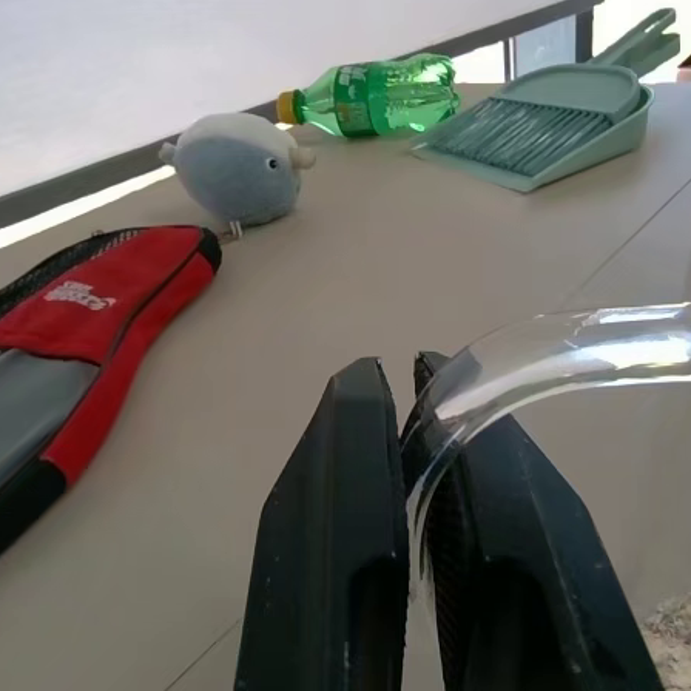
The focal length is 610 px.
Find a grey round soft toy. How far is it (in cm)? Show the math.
Location: (239, 165)
Edges: (191, 125), (292, 208)
Size in pixels = √((292 - 191)² + (208 - 125)²) = 131 px
Physical size ≈ 8.3 cm
Depth = focal length × physical size / size in pixels = 610 × 8.3 / 131 = 38.6 cm
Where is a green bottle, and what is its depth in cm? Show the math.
Location: (374, 97)
Edges: (277, 113), (453, 87)
Size in pixels = √((453 - 277)² + (113 - 87)²) = 178 px
Physical size ≈ 16.4 cm
Depth = focal length × physical size / size in pixels = 610 × 16.4 / 178 = 56.2 cm
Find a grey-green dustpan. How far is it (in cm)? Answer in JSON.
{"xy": [559, 121], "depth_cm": 42.1}
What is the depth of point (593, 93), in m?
0.426
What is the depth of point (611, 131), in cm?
39.5
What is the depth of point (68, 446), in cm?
21.4
